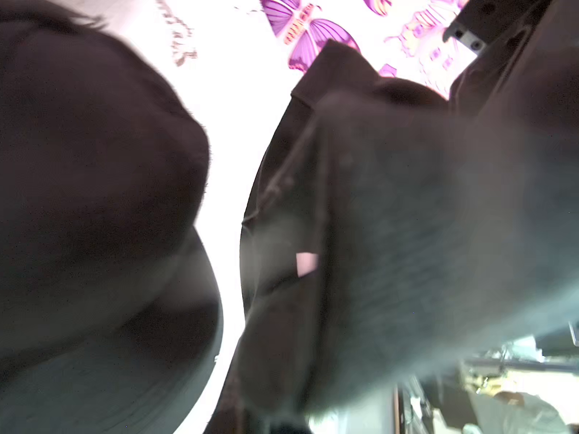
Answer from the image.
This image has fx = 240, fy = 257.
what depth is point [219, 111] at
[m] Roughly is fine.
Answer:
0.31 metres
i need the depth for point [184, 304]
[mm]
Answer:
177 millimetres
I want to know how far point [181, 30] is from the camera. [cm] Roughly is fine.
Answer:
28 centimetres
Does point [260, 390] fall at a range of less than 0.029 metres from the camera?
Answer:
no
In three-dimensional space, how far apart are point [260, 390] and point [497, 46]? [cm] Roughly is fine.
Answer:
20 centimetres
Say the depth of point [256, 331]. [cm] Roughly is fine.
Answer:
8 centimetres
